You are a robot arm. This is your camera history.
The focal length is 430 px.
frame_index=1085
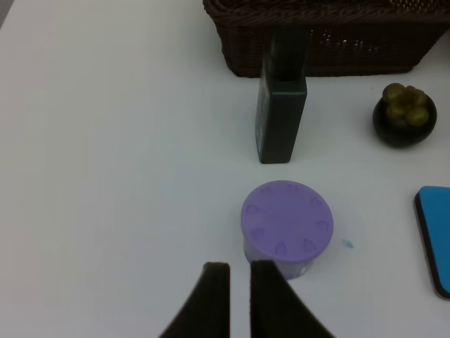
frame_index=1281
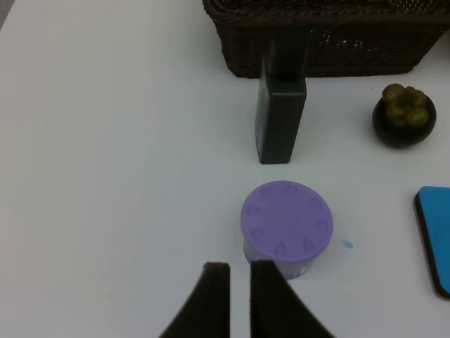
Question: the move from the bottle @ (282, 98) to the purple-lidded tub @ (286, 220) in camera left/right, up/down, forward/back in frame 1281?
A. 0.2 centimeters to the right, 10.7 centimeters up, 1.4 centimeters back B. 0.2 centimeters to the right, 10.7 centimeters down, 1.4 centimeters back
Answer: B

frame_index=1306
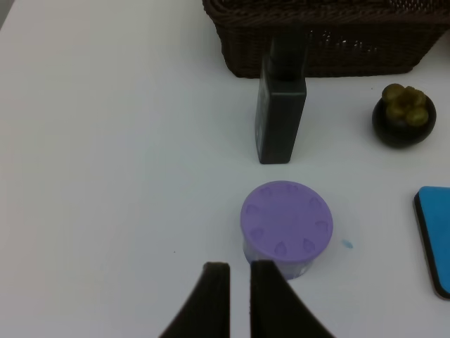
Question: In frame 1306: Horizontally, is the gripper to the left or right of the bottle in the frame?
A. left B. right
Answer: A

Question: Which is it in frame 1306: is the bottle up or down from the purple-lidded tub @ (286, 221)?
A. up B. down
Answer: A

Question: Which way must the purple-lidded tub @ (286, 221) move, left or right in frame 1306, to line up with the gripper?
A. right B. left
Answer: B

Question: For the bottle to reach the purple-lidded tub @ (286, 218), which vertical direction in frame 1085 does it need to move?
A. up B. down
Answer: B

